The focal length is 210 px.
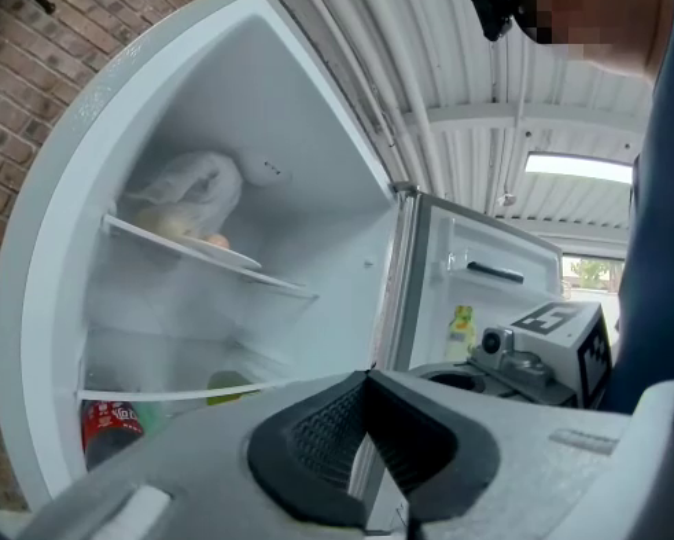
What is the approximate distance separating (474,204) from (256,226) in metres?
3.050

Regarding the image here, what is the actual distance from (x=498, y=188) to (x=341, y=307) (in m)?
2.720

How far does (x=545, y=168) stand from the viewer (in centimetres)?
107.9

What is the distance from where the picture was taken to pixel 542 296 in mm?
339

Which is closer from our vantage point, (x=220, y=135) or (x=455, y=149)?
(x=220, y=135)

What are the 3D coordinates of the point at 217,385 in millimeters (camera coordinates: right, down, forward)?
(-319, 294, 477)

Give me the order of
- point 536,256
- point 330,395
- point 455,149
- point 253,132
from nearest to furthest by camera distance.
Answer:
point 330,395, point 253,132, point 536,256, point 455,149

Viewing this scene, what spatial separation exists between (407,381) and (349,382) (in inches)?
1.09

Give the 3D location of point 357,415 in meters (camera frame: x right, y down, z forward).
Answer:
(0.008, 0.072, 0.090)

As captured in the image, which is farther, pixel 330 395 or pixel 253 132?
pixel 253 132

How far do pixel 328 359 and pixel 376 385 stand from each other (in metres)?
0.373

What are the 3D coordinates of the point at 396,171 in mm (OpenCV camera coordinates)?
(564, -996, 1891)

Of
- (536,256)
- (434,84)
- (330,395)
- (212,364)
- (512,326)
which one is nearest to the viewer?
(330,395)

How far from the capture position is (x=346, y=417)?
84mm

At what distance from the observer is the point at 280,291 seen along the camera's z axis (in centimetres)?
55.7

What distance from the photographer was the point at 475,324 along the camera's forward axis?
33.5cm

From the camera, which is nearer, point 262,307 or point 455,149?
point 262,307

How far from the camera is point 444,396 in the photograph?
0.228 ft

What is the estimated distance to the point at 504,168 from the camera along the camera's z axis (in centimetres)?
164.9

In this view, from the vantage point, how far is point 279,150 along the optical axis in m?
0.335

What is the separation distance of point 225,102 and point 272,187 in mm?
220

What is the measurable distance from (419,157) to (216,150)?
1965 mm

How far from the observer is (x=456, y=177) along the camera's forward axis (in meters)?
2.161
